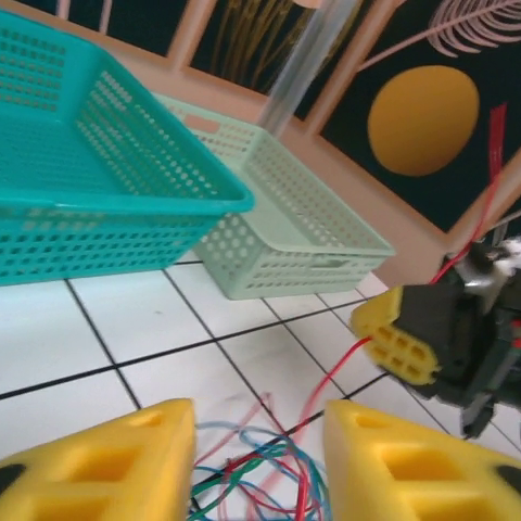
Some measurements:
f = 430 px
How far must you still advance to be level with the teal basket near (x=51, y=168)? 0.388 meters
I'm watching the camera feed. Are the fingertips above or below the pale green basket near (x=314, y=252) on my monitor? below
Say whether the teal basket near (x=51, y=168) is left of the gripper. yes
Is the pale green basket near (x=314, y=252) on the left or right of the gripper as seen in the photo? right
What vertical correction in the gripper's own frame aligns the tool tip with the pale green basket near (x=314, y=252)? 0.110 meters down
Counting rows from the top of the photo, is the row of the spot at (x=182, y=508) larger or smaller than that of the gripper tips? larger
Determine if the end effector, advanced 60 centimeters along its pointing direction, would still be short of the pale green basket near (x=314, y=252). no
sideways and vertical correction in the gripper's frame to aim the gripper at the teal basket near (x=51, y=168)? 0.221 meters left; 0.041 meters down
